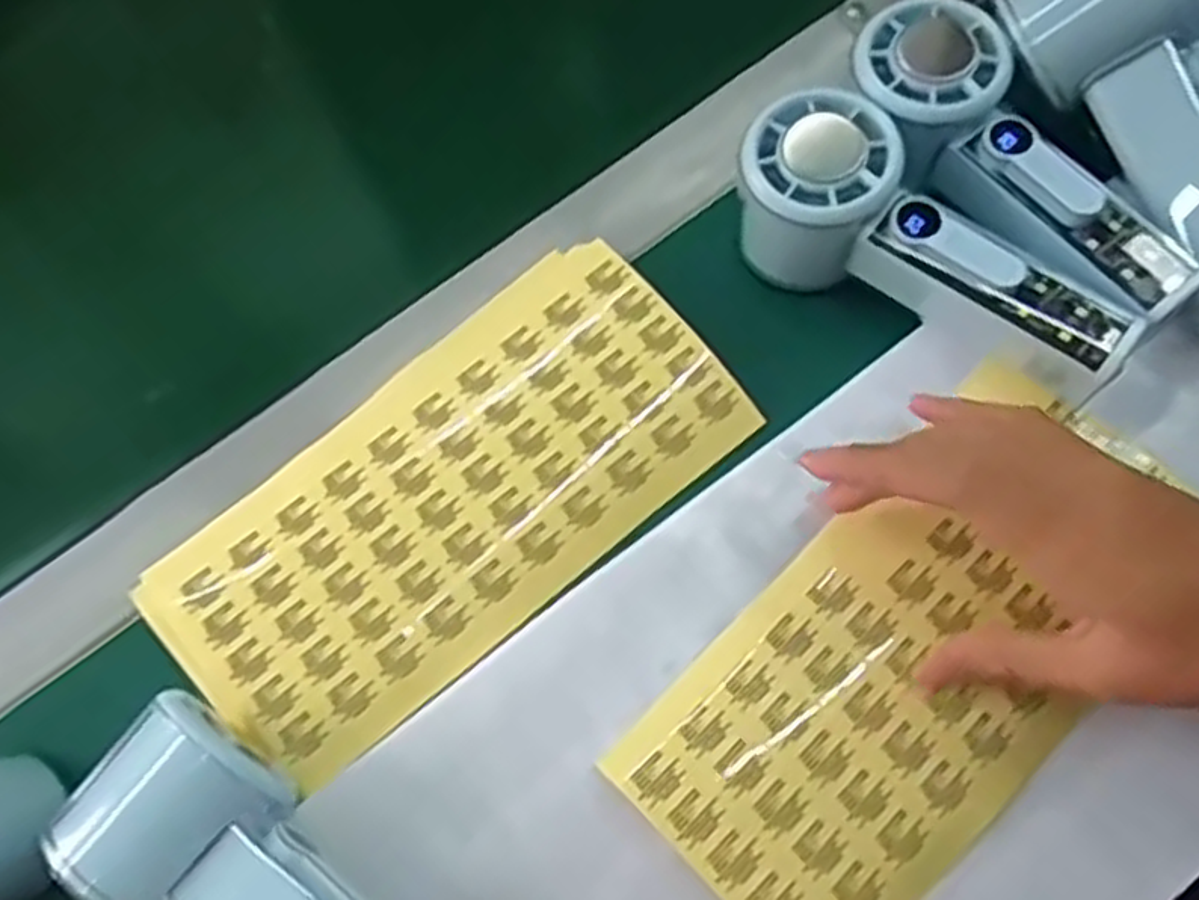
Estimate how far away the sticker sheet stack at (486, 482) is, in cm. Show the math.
Edges: (208, 699), (684, 319)
True size ≈ 23.4 cm
Size in the image = √((684 − 208)² + (699 − 319)²) = 609 px
Focal length ≈ 980 px
Distance from the camera = focal length × true size / size in the image = 980 × 23.4 / 609 = 37.7 cm
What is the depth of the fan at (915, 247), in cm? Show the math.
Edges: (760, 115), (1098, 387)
True size ≈ 16.3 cm
Size in the image = √((1098 − 760)² + (387 − 115)²) = 434 px
Distance from the camera = focal length × true size / size in the image = 980 × 16.3 / 434 = 36.8 cm
